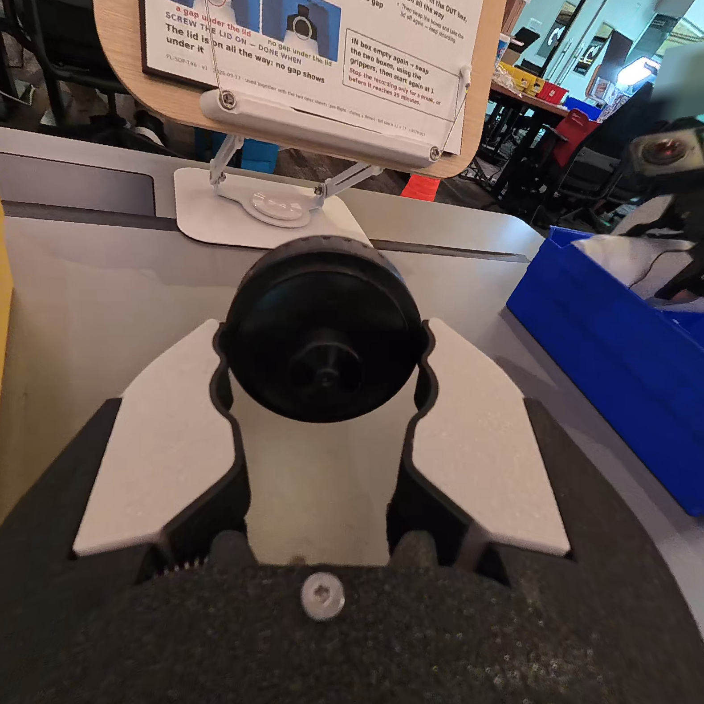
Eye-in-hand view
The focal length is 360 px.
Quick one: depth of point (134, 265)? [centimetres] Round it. 29 cm
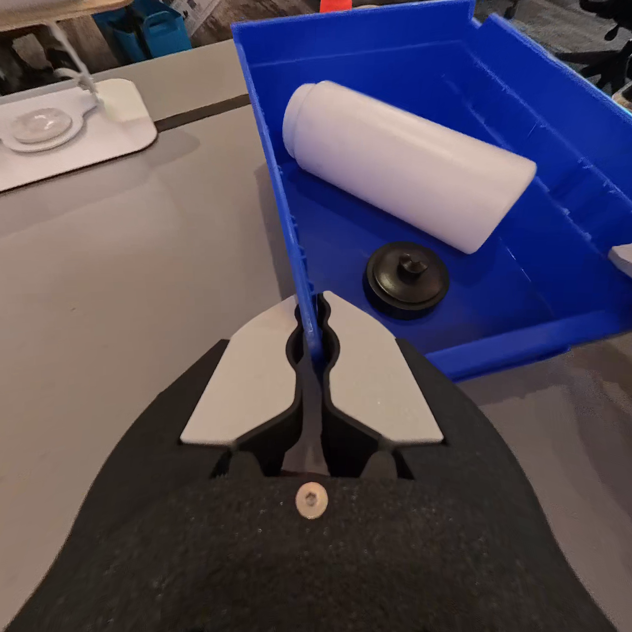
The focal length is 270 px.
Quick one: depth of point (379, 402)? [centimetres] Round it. 7 cm
